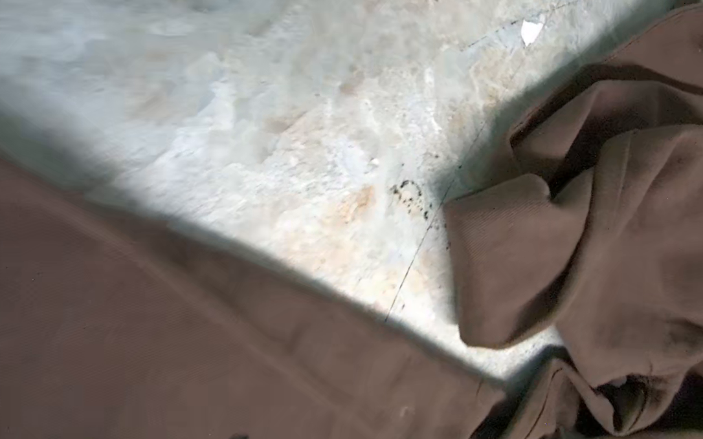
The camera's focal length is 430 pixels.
**Point <640, 342> is further than point <305, 10> by how much? Measure in millimetres. Tell me briefly.**
By about 57 millimeters.

**Which one is closer to the lens, point <94, 85> or point <380, 43>, in this image? Tell me briefly.**
The closer one is point <94, 85>.

**From where the camera stands, is point <116, 196> or point <339, 269> closer? Tell me briefly.**
Looks like point <116, 196>.

**Now find how far point <339, 269> is from point <380, 43>. Measure in millimetres. Tell me briefly.**
Straight line: 123 millimeters.

**What is the distance between the camera and point <71, 66>? Measure in millimetres. Tell me briefly.**
Looks like 199 millimeters.

**Give an estimate of the distance between point <94, 85> and point <116, 196>. Measure in millimetres. Tell me briefly.**
Straight line: 46 millimeters.

**How far is point <305, 10> to point <71, 66>? Measure in millimetres. Tell me briefly.**
It's about 107 millimeters.

